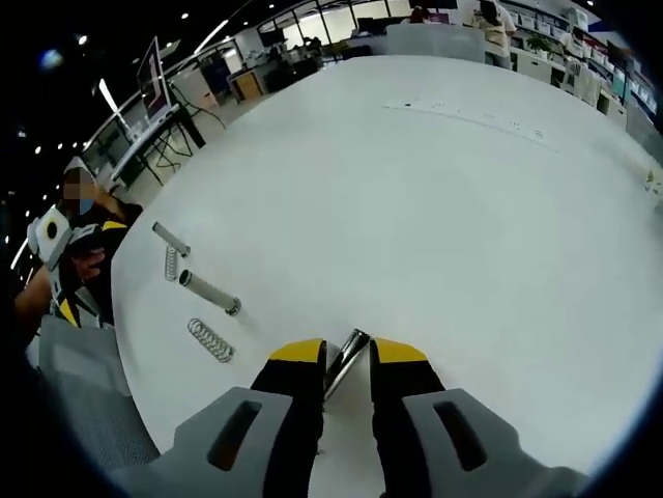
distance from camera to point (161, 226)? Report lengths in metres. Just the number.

0.185

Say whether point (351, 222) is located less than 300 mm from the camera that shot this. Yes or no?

Yes.

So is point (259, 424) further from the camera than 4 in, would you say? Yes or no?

No.

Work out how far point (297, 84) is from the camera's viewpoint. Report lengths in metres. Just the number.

0.599

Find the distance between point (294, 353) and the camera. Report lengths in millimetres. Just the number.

90

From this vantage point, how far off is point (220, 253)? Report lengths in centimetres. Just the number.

20.8

